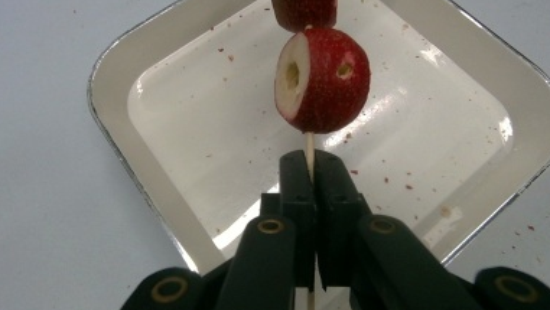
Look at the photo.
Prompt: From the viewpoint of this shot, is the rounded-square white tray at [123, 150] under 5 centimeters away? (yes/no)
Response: no

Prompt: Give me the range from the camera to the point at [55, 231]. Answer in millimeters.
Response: 127 millimeters

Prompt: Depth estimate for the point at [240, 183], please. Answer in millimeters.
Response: 128 millimeters

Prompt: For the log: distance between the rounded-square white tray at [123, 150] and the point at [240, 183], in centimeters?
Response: 4.7 centimeters

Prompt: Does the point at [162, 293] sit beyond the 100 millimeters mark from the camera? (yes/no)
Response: no

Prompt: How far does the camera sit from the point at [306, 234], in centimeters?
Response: 7.7 centimeters

